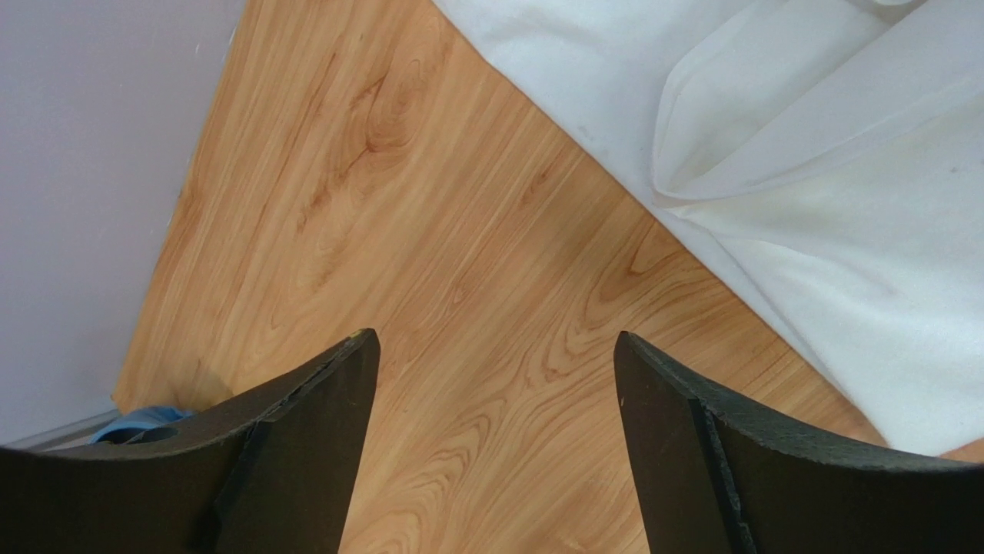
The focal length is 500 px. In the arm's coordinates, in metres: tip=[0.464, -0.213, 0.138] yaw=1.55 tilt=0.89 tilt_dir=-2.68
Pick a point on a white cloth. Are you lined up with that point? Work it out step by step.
White cloth: pixel (777, 116)
Going straight down, the gripper lands at: (617, 296)
Error right in the picture ≈ 0.067 m
Error up in the picture ≈ 0.077 m
Picture right, in the arm's axes = (cos(yaw), sin(yaw)) = (cos(1.55), sin(1.55)) = (0.021, 1.000)
Picture up, in the arm's axes = (-sin(yaw), cos(yaw)) = (-1.000, 0.021)
Move = error right × picture right + error up × picture up = 0.067 × (0.021, 1.000) + 0.077 × (-1.000, 0.021) = (-0.076, 0.069) m
Target = tip + move = (0.464, -0.213) + (-0.076, 0.069) = (0.388, -0.144) m
Length of the move = √((-0.076)² + 0.069²) = 0.103 m
Lined up (within 0.02 m)? 0.103 ≥ 0.02, so no
